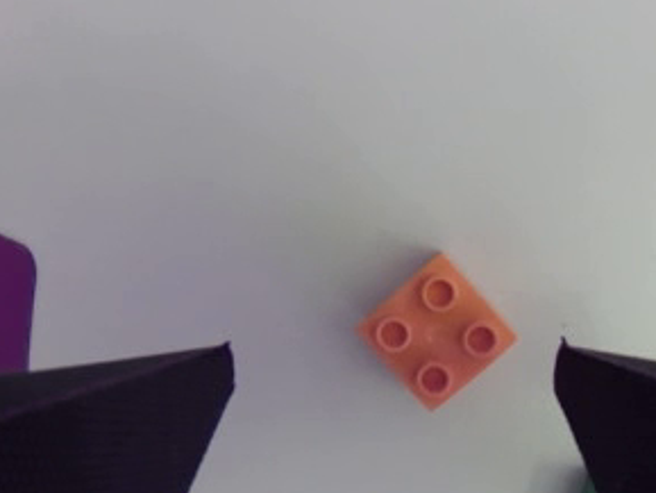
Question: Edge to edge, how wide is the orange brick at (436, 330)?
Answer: Probably around 1.2 inches.

